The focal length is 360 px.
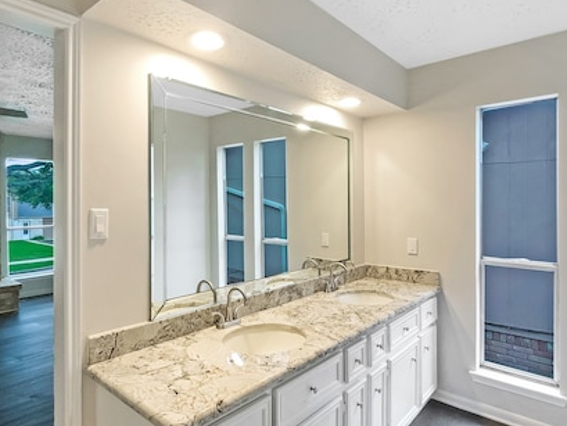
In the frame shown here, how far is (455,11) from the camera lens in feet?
7.17

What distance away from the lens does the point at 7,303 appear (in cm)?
475

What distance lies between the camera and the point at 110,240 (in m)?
1.46

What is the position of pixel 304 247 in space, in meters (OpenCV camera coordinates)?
(0.13, 0.25, 2.76)

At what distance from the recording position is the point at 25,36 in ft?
6.69

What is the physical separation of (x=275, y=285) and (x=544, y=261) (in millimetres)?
1850

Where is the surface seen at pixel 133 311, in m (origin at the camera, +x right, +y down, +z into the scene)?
(-0.67, 0.43, 1.56)

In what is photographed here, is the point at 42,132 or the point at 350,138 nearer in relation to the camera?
the point at 350,138

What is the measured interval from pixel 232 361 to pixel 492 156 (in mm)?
2480

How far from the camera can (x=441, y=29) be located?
2.41m

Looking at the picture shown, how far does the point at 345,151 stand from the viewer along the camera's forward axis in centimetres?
314

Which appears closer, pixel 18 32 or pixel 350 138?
pixel 18 32

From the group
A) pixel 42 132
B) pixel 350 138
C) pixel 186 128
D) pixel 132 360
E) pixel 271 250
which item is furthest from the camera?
pixel 42 132

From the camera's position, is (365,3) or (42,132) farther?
(42,132)

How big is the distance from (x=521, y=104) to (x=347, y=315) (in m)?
2.00

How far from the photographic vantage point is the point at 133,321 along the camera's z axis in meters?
1.56

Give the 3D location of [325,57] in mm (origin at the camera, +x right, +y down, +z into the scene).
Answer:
(222, -895, 2085)

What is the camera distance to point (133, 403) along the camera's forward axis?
1169mm

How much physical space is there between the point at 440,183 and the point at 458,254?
54cm

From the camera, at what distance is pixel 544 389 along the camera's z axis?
2697 mm

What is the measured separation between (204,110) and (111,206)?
77 centimetres

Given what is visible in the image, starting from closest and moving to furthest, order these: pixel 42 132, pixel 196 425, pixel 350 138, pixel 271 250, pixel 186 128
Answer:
pixel 196 425, pixel 186 128, pixel 271 250, pixel 350 138, pixel 42 132

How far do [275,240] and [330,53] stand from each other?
1.24 metres
